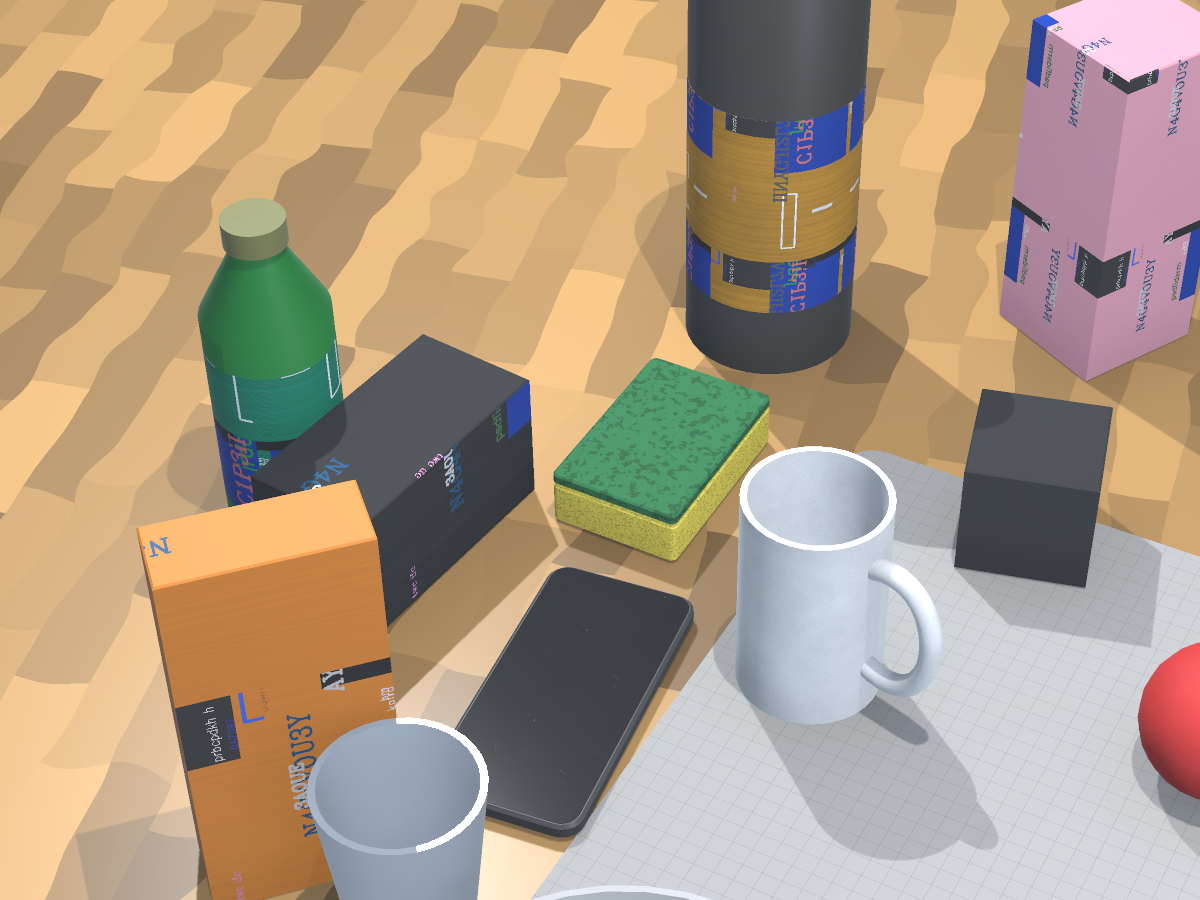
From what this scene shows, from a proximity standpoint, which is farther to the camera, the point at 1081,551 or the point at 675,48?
the point at 675,48

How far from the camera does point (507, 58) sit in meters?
1.485

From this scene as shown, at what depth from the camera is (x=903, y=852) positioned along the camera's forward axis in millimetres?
999

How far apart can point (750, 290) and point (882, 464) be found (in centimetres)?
11.1

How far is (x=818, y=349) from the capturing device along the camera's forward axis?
1242 millimetres

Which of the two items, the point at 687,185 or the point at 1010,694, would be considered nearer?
the point at 1010,694

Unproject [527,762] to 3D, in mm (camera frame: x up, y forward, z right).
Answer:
(-135, 1030, -31)

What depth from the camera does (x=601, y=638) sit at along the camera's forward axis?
1086 mm

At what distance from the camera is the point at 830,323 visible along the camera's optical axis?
4.058 ft

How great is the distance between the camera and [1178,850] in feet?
3.273

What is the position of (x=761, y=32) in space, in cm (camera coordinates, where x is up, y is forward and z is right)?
(19.4, 111.2, 7.5)

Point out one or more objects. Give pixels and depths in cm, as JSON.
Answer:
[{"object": "box", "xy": [267, 670], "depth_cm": 90.7}, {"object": "cube", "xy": [1032, 487], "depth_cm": 108.5}]

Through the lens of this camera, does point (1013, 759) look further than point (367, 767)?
Yes

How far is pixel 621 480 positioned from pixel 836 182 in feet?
0.609

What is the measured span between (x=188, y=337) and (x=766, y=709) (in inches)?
15.94

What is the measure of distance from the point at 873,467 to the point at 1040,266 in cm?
25.3

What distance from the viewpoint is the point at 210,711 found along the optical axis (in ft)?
2.988

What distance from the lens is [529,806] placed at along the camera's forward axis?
1.011m
